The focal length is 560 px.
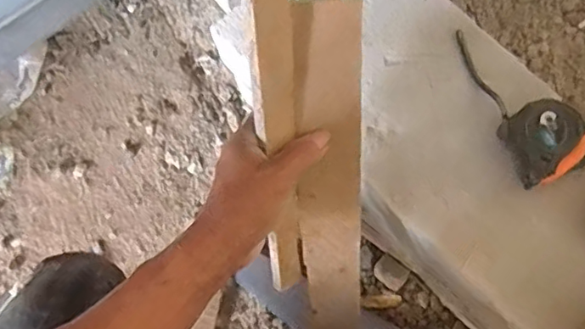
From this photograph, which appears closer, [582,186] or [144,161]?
[582,186]

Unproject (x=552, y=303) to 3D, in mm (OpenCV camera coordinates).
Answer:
(223, 119, 472)

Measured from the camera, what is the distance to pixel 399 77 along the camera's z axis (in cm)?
54.0

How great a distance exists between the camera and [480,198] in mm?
503

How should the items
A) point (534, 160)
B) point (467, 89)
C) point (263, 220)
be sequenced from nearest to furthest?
point (263, 220)
point (534, 160)
point (467, 89)

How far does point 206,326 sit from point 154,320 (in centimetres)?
33.9

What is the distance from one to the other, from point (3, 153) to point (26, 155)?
0.031 m

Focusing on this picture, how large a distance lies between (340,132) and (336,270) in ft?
0.426

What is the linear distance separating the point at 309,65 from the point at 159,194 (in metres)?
0.419

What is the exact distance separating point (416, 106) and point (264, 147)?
188 millimetres

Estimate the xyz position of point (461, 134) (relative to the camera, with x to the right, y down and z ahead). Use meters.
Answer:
(0.159, -0.028, 0.519)

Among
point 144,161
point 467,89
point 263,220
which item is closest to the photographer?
point 263,220

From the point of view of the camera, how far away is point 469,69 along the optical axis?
20.93 inches

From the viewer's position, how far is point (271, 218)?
0.395 meters

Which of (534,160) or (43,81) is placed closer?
(534,160)

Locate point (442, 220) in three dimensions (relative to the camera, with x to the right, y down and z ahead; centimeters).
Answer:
(13.6, 5.0, 50.2)

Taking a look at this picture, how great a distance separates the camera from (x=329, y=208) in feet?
1.509

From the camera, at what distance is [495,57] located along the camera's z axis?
1.761 ft

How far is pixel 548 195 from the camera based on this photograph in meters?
0.498

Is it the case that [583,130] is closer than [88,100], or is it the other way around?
[583,130]

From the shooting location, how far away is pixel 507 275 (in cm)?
48.4

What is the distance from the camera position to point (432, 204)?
20.00 inches

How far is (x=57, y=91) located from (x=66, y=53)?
57 mm
